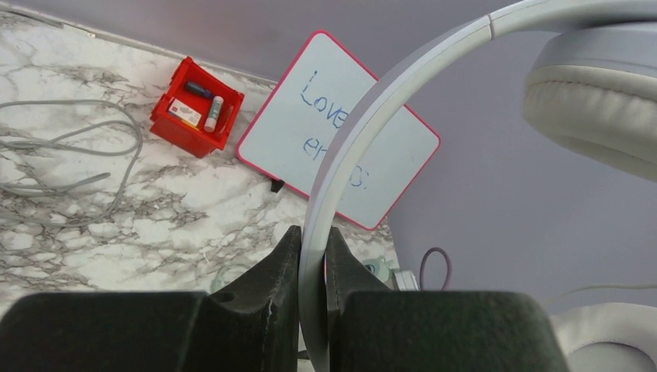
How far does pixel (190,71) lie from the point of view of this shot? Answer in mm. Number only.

643

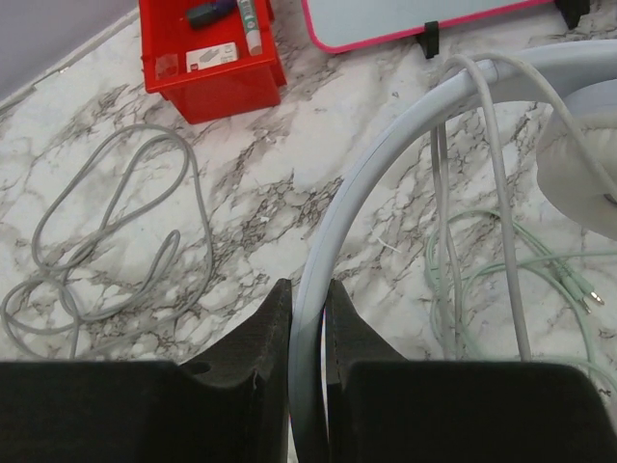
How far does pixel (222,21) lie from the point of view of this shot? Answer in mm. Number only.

482

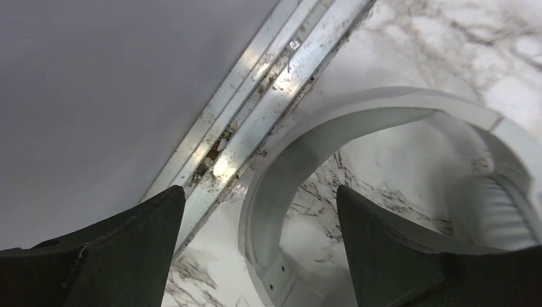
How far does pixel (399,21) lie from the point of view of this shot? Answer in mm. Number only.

181

